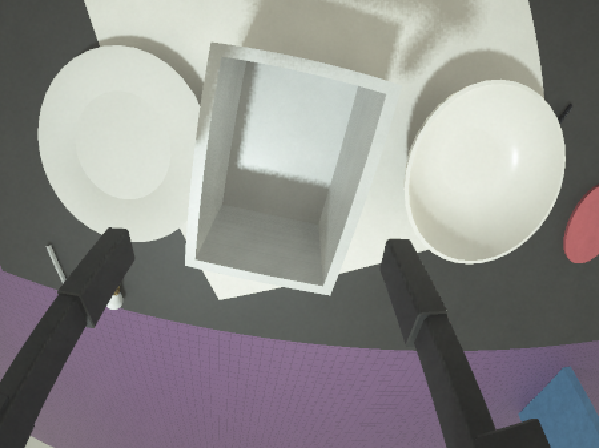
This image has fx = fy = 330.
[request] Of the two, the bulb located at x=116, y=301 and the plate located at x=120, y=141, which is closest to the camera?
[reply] the plate
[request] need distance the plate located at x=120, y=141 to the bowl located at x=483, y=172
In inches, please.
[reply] 11.7 inches
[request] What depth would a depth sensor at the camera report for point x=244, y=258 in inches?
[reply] 8.0 inches
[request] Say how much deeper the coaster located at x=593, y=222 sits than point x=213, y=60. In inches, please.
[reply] 5.1 inches
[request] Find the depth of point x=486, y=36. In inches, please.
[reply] 7.5 inches
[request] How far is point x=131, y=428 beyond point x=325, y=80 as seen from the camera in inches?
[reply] 69.6 inches
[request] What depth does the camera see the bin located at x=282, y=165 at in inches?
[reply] 9.5 inches
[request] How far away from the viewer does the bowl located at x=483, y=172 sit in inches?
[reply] 9.5 inches
